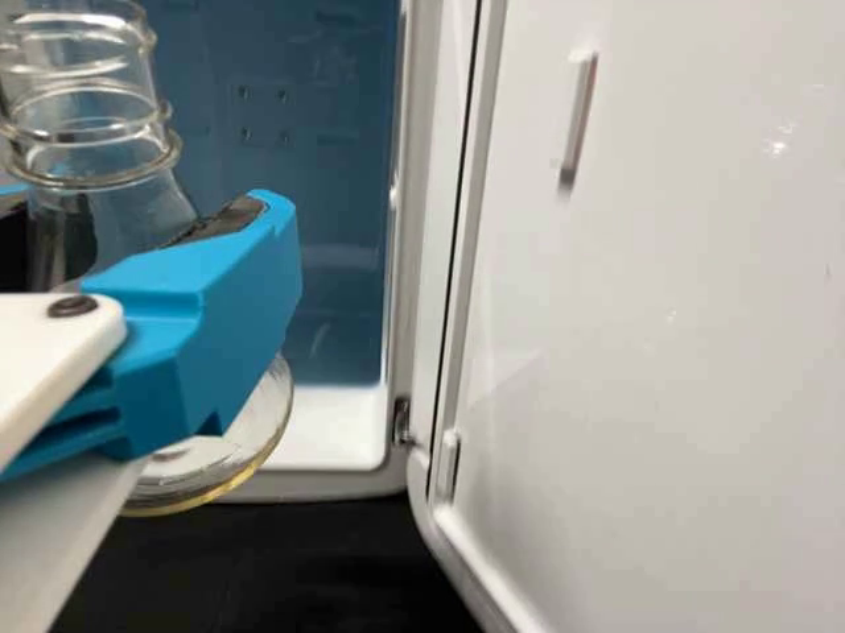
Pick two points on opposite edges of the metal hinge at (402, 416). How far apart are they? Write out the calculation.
Actual size ~ 2.8 cm
Edges: (402, 396), (402, 445)
Size in pixels = 445 - 396 = 49 px
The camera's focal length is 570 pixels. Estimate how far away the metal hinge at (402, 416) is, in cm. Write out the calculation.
Depth = focal length * actual size / size in pixels = 570 * 2.8 / 49 = 32.6 cm
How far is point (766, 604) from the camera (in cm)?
15.3
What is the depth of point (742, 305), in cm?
14.8
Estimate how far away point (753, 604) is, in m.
0.16
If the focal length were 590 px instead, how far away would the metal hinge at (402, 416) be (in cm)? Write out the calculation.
Depth = focal length * actual size / size in pixels = 590 * 2.8 / 49 = 33.7 cm
